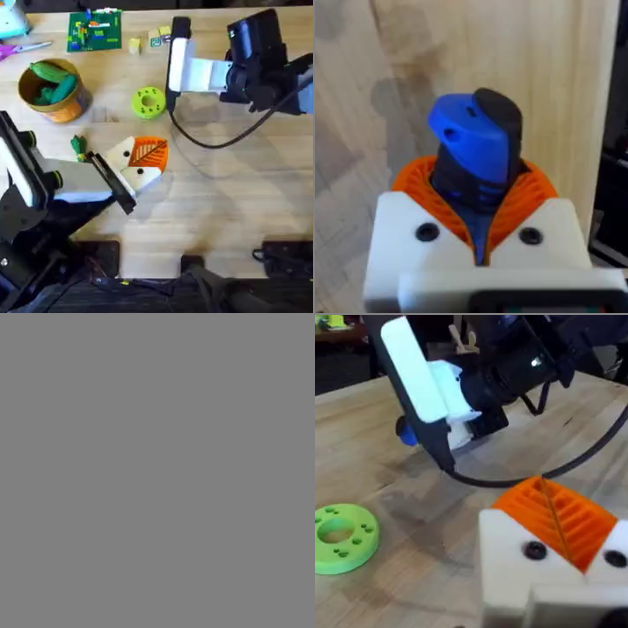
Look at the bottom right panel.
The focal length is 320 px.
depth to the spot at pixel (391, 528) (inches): 15.1
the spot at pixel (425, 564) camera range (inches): 13.7
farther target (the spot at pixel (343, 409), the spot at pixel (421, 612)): spot at pixel (343, 409)
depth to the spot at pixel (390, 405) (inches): 25.7
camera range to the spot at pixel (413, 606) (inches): 12.1
